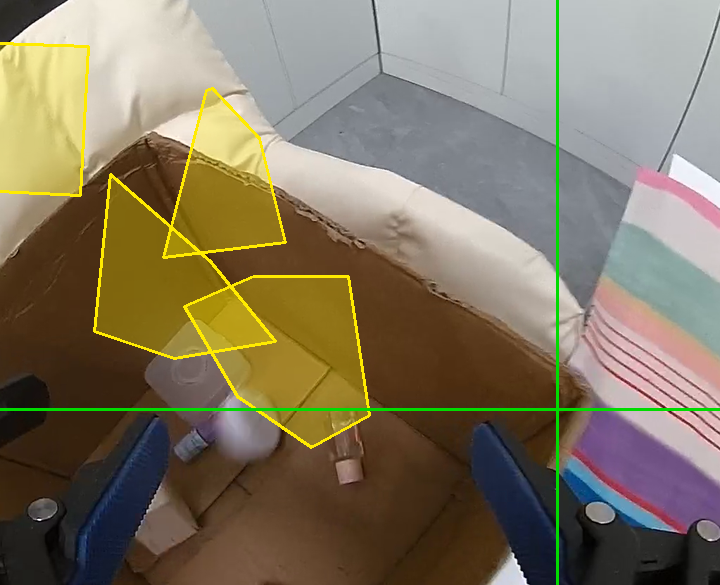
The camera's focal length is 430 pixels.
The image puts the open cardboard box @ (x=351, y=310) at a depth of 0.252 meters.
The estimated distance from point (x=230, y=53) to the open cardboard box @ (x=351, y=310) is 0.875 meters.
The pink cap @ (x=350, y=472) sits 0.319 meters from the camera.
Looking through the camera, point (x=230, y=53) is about 0.860 meters away.
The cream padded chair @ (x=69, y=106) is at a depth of 0.316 meters.
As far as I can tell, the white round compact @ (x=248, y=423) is 0.327 meters from the camera.
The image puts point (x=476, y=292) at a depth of 0.323 meters.
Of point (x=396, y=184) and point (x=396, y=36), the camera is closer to point (x=396, y=184).
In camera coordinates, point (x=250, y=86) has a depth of 0.968 meters.
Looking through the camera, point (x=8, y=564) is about 0.044 meters away.
